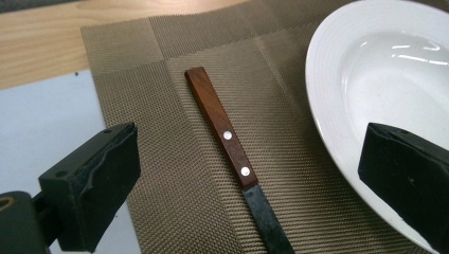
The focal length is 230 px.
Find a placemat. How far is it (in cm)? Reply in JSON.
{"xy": [245, 39], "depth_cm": 21.3}
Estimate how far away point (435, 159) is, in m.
0.065
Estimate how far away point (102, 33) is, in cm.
19.5
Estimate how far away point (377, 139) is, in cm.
8.3
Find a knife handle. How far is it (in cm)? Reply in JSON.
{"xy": [204, 94], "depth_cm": 17.3}
